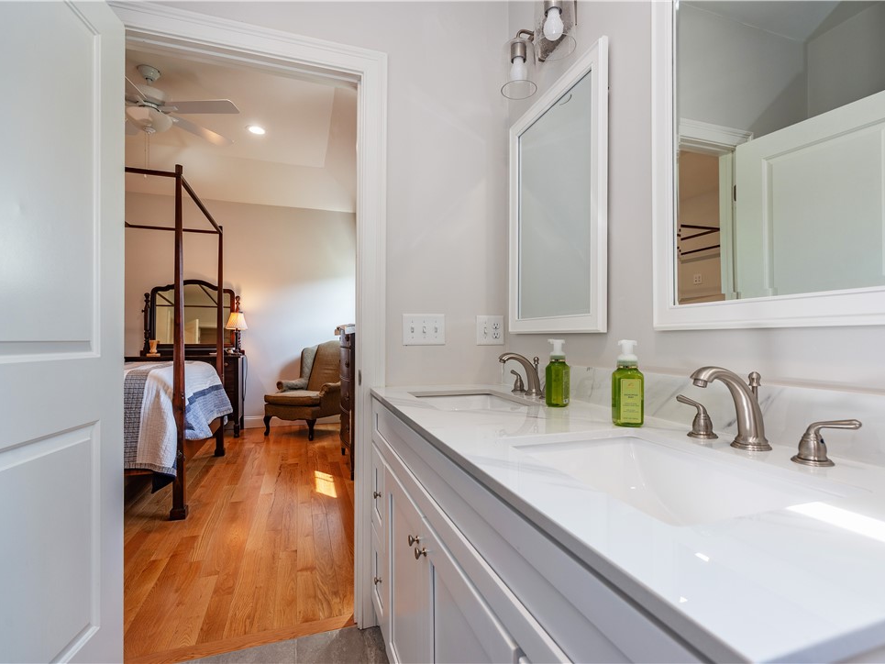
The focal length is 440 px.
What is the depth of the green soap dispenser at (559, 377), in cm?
127.4
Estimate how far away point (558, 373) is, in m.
1.24
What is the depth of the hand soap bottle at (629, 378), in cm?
99.9
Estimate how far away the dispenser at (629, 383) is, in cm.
99.9
